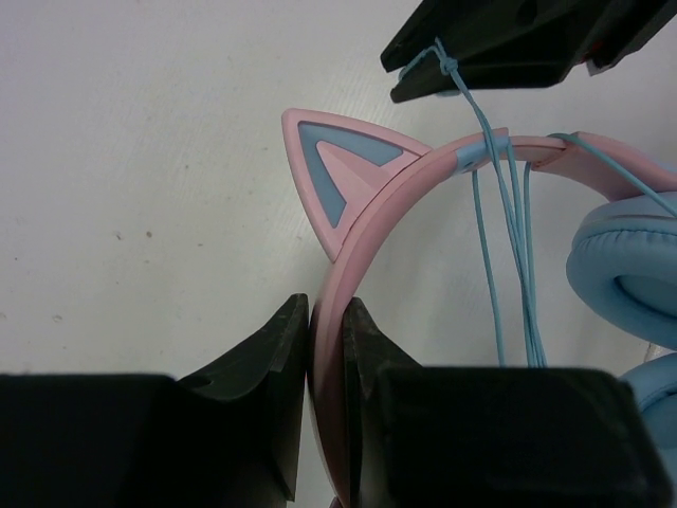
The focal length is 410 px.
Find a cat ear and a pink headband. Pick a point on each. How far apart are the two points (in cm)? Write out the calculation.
Cat ear: pixel (344, 159), depth ≈ 13.4 cm
Pink headband: pixel (379, 193), depth ≈ 13.3 cm
Offset across the image ≈ 1.6 cm
Depth offset = 13.4 − 13.3 = 0.1 cm
Straight-line distance = √(offset across the image² + depth offset²) = √(1.6² + 0.1²) = 1.6 cm
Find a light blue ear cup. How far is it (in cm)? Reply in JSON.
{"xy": [621, 265], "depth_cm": 16.0}
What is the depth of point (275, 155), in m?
0.38
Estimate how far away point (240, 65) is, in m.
0.39
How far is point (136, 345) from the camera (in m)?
0.36
